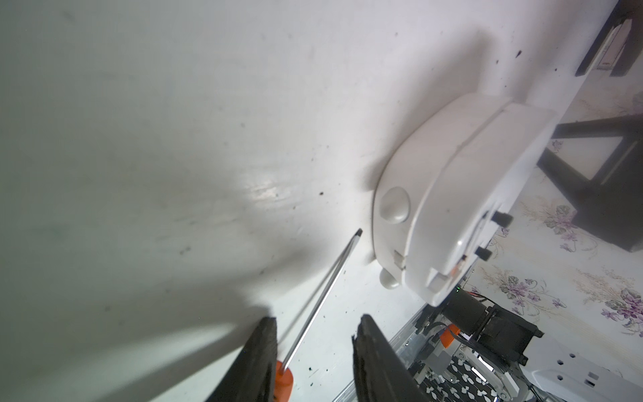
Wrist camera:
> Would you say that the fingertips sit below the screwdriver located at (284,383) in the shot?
No.
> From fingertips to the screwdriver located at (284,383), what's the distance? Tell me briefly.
Approximately 3.5 cm.
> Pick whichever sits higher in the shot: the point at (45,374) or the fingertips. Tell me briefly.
In the shot, the fingertips appear higher than the point at (45,374).
